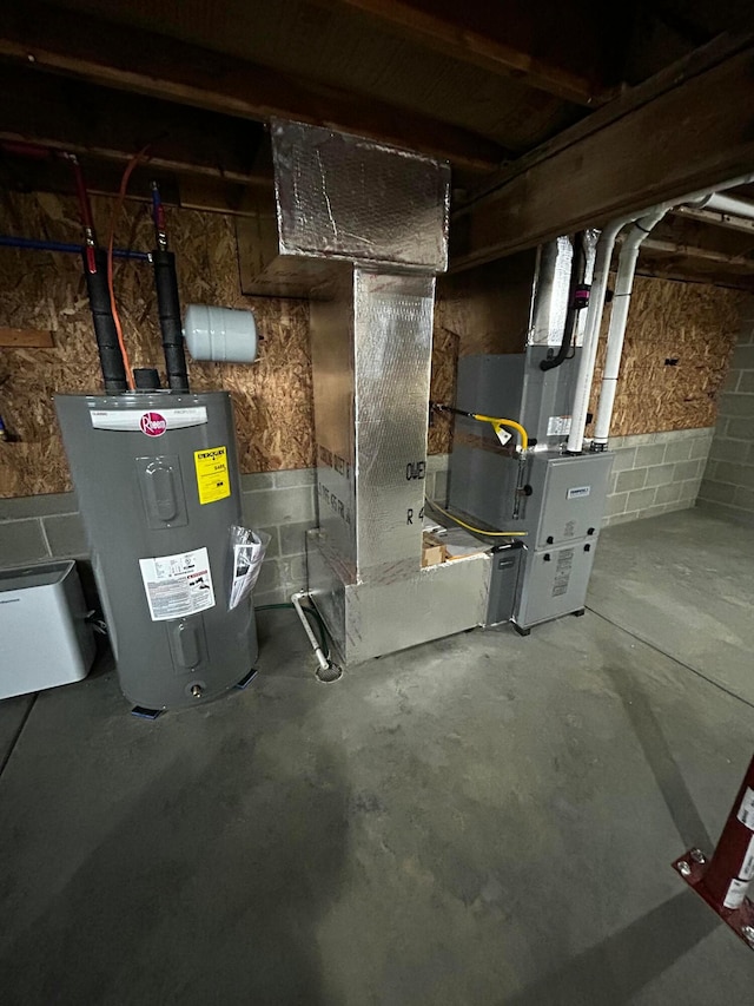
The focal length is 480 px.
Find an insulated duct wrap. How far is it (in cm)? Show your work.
Pixel: (371, 386)
Endpoints: (348, 136), (390, 650)
Span in the image = √((390 - 348)² + (650 - 136)²) = 516 px
Actual span ≈ 211.7 cm
Distance = focal length × actual span / span in the image = 480 × 211.7 / 516 = 196.9 cm
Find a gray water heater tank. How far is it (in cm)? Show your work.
Pixel: (161, 538)
Endpoints: (138, 394), (192, 703)
Span in the image = √((192 - 138)² + (703 - 394)²) = 314 px
Actual span ≈ 120.2 cm
Distance = focal length × actual span / span in the image = 480 × 120.2 / 314 = 183.7 cm
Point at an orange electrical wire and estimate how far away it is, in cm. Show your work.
Pixel: (110, 262)
Endpoints: (129, 387), (136, 153)
Span in the image = √((136 - 129)² + (387 - 153)²) = 234 px
Actual span ≈ 84.9 cm
Distance = focal length × actual span / span in the image = 480 × 84.9 / 234 = 174.2 cm
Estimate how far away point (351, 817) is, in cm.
168.3
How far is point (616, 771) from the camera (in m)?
1.848
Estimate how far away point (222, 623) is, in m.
2.069
